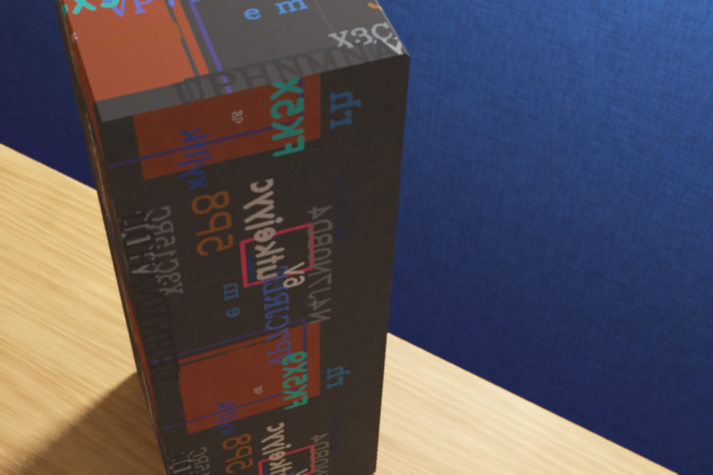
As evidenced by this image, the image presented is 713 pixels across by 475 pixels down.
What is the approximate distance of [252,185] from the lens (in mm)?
272

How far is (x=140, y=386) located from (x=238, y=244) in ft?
0.537

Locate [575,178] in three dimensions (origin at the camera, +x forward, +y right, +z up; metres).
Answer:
(0.822, 0.159, 0.043)

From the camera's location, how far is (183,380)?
32.3 centimetres

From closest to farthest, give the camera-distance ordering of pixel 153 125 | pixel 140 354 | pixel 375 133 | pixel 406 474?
pixel 153 125, pixel 375 133, pixel 140 354, pixel 406 474

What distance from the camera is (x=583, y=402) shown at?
100.5 cm

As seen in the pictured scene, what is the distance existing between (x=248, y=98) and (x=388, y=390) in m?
0.207

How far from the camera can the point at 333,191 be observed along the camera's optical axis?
11.18 inches

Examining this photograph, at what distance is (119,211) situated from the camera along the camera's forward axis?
0.860ft

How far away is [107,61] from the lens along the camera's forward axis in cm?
25.3

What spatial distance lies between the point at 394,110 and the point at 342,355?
0.100 m

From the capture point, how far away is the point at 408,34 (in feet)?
2.661

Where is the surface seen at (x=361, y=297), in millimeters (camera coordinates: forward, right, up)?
(323, 1, -17)

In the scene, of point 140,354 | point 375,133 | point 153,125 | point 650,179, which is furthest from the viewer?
point 650,179

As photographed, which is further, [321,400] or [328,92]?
[321,400]

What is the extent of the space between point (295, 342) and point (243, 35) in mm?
103

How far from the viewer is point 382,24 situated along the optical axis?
0.867 ft

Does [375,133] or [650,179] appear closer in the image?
[375,133]

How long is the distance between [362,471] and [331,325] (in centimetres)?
9.7

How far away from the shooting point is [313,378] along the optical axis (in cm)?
34.7

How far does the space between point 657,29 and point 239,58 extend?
49.9 centimetres

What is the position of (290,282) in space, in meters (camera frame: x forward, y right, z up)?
(0.306, -0.018, -0.012)

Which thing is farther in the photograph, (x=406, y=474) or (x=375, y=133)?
(x=406, y=474)
